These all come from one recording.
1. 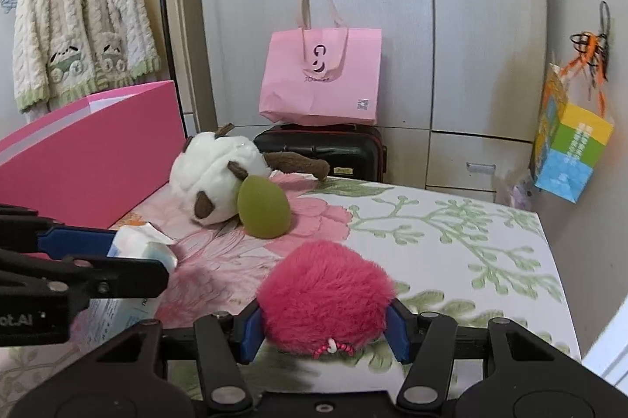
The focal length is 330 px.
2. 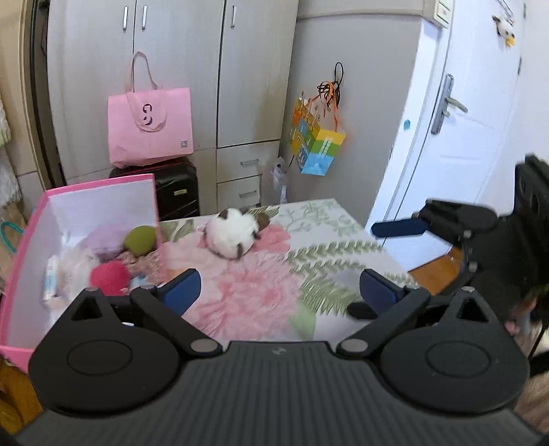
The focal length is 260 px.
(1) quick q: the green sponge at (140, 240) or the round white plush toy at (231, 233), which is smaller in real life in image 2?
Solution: the green sponge
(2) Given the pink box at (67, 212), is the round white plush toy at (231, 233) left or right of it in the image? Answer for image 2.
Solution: right
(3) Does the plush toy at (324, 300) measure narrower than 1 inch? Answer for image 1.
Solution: no
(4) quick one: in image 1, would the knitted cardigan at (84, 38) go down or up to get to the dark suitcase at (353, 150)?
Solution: down
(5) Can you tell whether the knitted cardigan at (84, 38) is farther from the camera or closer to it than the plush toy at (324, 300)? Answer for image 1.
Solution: farther
